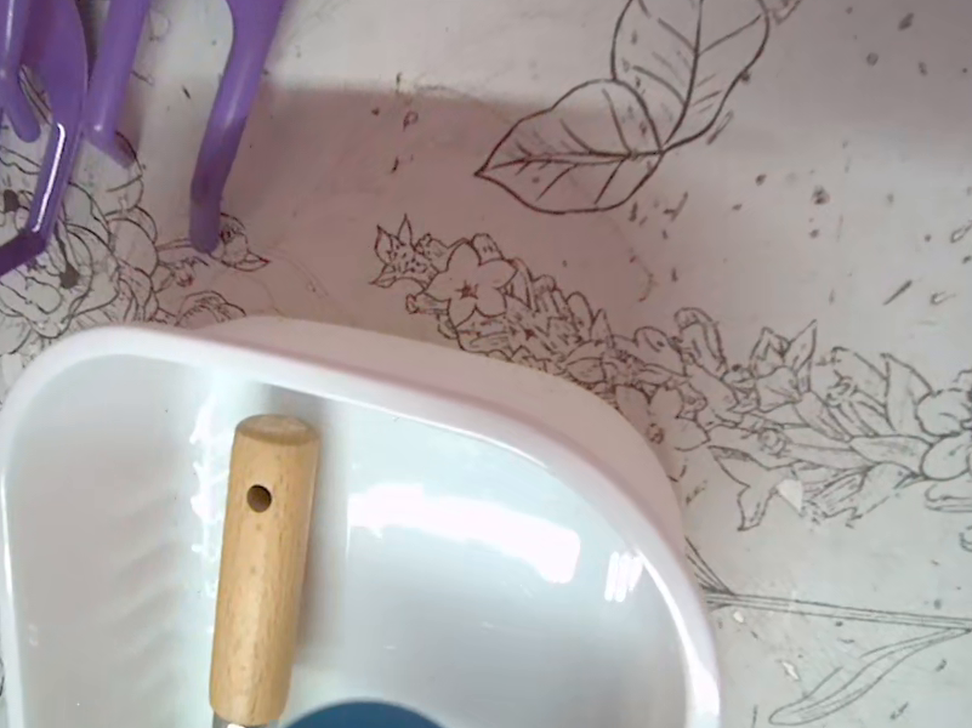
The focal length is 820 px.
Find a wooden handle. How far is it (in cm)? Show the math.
Pixel: (277, 445)
Opposite edges: (245, 724), (279, 415)
Size in pixels = sqrt((279 - 245)^2 + (724 - 415)^2) = 311 px
Real size: about 8.2 cm
Distance from the camera = focal length * real size / size in pixels = 820 * 8.2 / 311 = 21.6 cm
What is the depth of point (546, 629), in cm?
21.6
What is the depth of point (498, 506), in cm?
21.2
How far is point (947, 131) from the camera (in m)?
0.155
